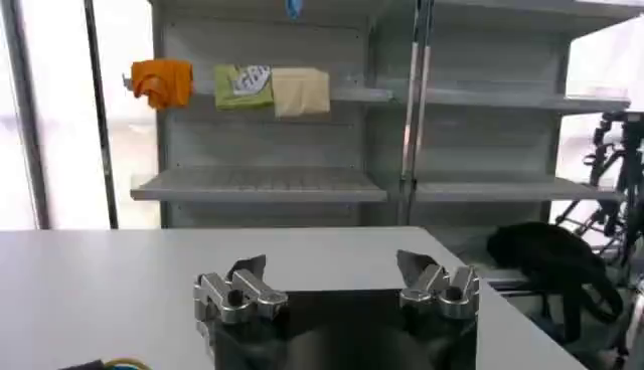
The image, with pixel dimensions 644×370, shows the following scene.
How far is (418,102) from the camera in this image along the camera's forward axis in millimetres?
1072

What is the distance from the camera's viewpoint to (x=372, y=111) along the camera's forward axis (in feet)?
4.895

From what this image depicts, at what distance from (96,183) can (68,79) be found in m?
0.510

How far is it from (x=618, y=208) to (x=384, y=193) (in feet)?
4.284

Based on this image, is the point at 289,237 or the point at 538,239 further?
the point at 538,239

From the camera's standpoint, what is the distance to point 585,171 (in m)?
1.755

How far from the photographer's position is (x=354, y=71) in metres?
1.520

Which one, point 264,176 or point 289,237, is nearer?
point 289,237

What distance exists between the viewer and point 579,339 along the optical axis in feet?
4.075

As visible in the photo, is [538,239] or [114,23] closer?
[538,239]

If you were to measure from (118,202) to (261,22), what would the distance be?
1160 millimetres

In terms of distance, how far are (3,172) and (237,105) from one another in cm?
147.0

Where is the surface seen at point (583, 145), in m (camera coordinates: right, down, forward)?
(1.359, -0.243, 1.742)

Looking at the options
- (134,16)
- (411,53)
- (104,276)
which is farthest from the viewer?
(134,16)

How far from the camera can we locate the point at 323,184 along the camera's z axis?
1.295 meters

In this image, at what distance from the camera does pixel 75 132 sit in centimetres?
163.5

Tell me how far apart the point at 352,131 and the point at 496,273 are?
2.837ft

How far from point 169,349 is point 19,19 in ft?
6.398

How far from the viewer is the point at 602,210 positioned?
178.8cm

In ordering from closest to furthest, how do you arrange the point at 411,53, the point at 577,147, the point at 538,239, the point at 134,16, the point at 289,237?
the point at 289,237
the point at 411,53
the point at 538,239
the point at 134,16
the point at 577,147

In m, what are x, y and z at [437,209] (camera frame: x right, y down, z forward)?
(0.552, 0.091, 1.653)

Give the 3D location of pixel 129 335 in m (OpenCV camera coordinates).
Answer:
(-0.205, 0.150, 0.343)

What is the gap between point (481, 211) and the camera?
5.554 feet
